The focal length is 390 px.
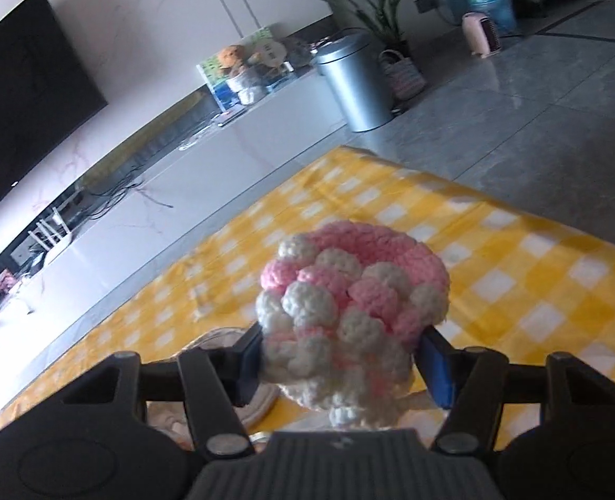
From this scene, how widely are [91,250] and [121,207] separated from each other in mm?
251

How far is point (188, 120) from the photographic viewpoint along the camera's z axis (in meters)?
1.826

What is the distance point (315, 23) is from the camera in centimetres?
179.0

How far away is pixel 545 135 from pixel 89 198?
6.488ft

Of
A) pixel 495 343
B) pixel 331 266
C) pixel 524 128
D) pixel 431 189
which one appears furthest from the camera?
pixel 524 128

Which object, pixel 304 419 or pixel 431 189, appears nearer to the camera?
pixel 304 419

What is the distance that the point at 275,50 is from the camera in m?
1.710

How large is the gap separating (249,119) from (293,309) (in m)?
1.668

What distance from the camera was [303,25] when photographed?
5.820 feet

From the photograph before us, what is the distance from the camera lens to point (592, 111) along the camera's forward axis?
40.30 inches

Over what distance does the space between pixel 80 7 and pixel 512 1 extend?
8.273 ft

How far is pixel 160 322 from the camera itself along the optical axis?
50.7 centimetres

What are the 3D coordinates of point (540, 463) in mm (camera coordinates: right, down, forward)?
(36, 34, 48)

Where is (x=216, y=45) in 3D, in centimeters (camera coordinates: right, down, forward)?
(-45.3, -96.7, 167.6)

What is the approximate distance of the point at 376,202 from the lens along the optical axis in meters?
0.467

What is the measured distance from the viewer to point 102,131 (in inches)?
64.81

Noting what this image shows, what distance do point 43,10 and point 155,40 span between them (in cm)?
58.9

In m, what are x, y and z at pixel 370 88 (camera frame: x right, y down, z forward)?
(0.258, -0.679, 1.551)

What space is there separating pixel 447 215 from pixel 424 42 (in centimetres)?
213.4

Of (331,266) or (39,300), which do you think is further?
(39,300)

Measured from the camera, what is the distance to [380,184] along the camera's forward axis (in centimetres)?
49.2

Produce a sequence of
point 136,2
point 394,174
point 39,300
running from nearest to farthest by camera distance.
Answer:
point 394,174 < point 136,2 < point 39,300

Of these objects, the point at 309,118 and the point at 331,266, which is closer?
the point at 331,266
